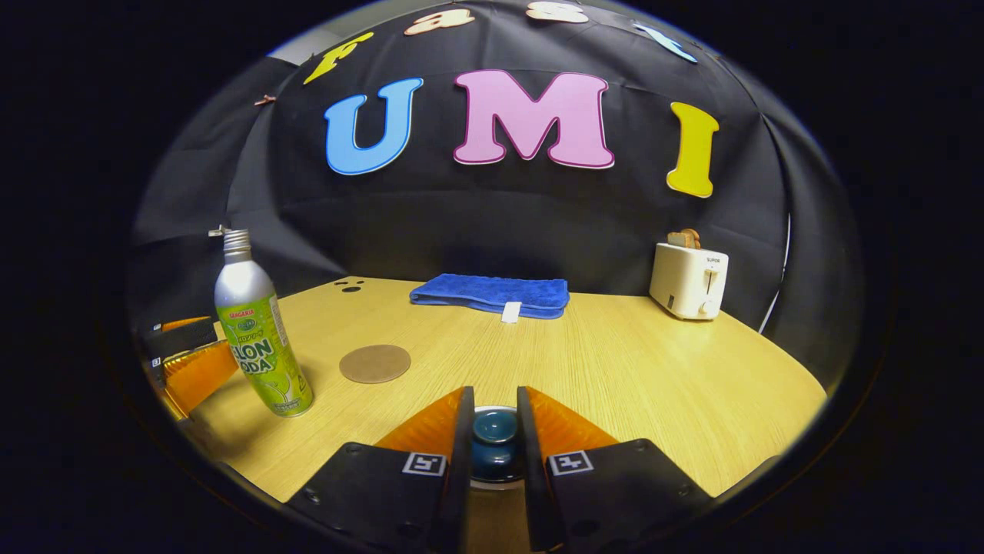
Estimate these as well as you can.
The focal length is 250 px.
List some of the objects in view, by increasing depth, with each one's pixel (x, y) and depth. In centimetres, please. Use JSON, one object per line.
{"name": "dark teal cup", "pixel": [496, 458], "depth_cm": 8.5}
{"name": "round brown coaster", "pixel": [375, 363], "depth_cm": 29.3}
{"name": "white toaster", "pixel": [689, 283], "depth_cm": 41.3}
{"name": "pink letter", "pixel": [524, 120], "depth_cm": 46.2}
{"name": "blue letter", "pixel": [343, 155], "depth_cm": 51.8}
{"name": "blue towel", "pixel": [546, 298], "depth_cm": 55.6}

